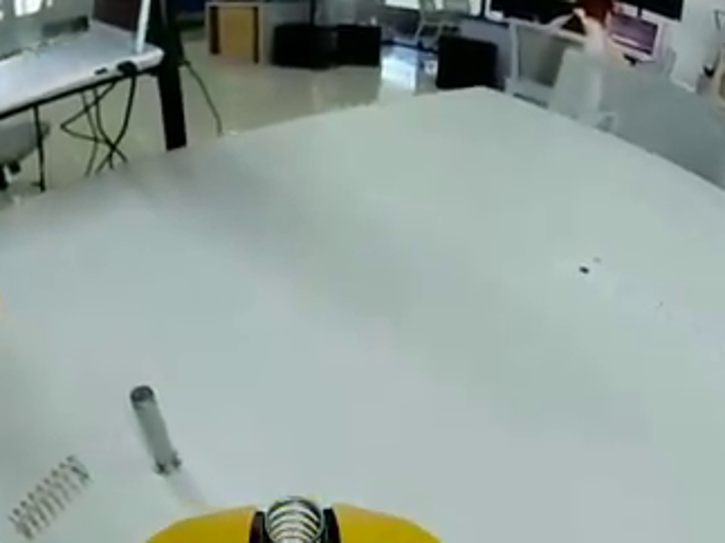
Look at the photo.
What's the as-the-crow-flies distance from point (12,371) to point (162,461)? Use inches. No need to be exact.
6
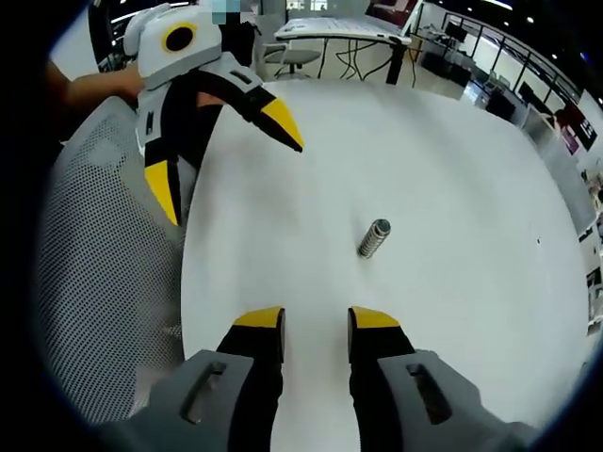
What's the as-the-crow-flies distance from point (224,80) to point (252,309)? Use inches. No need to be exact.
8
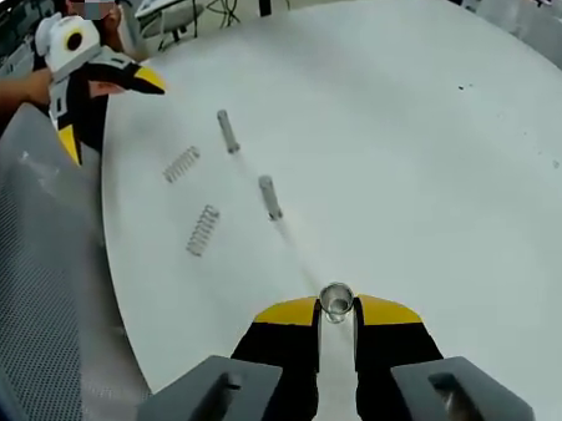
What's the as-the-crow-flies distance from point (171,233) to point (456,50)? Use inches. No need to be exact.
25
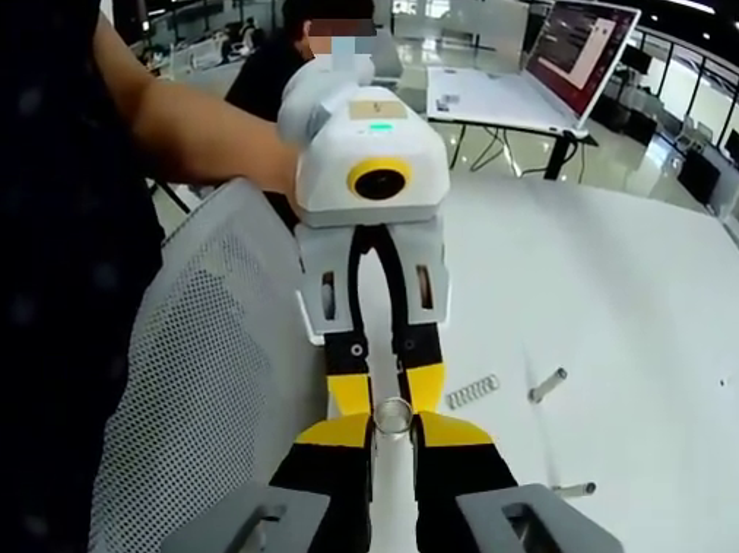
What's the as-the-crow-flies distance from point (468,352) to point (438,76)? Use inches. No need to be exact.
22
